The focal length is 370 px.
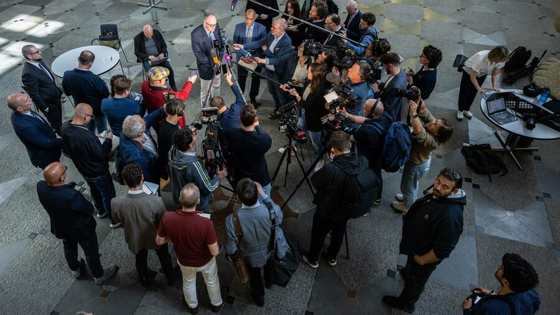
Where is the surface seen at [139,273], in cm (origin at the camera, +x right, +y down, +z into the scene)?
(-133, 110, 350)

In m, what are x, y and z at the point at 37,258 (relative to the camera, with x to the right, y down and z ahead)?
(-2.52, 1.05, 3.86)

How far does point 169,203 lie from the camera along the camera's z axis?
4500 millimetres

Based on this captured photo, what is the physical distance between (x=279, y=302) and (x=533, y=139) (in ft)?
13.0

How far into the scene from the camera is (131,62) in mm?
6918

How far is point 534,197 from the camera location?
15.1 feet

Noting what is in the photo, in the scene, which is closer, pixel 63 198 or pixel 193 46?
pixel 63 198

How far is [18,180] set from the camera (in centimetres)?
475

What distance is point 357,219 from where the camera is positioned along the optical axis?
4289mm

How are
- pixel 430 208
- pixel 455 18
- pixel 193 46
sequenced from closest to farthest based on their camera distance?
pixel 430 208, pixel 193 46, pixel 455 18

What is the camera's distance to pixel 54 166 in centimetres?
295

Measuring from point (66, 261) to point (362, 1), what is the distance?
8.38 m

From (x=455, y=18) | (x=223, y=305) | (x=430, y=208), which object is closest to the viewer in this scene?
(x=430, y=208)

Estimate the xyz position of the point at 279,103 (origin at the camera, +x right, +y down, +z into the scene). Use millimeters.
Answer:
(-5, -824, 5680)

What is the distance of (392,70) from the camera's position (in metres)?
4.27

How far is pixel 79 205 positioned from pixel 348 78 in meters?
3.08

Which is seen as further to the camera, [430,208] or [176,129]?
[176,129]

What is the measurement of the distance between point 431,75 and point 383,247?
2.30m

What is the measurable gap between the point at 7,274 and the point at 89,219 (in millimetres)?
1286

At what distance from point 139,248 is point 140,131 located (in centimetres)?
108

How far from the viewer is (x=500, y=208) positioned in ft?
14.5

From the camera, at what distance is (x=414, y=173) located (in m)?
3.97

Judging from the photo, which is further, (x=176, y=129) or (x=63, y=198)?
(x=176, y=129)
